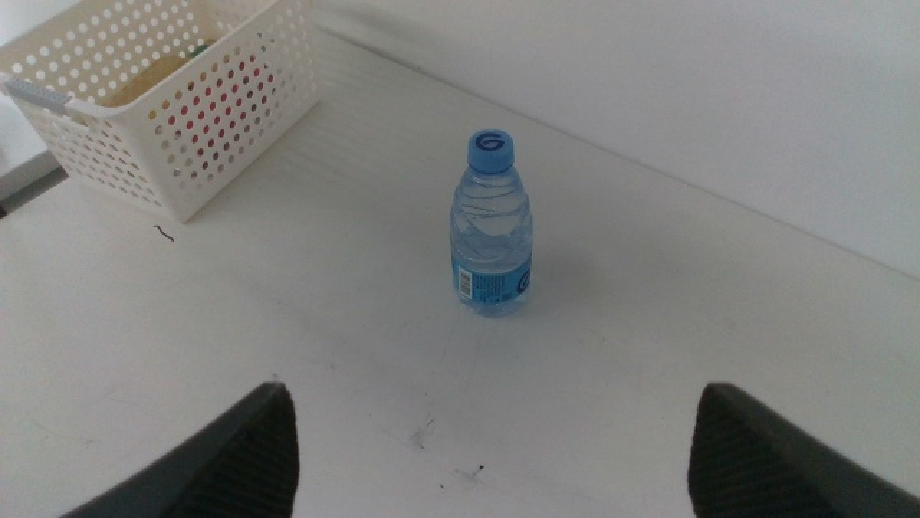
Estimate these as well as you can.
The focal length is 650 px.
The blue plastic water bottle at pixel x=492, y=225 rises 17.6 centimetres from the table.
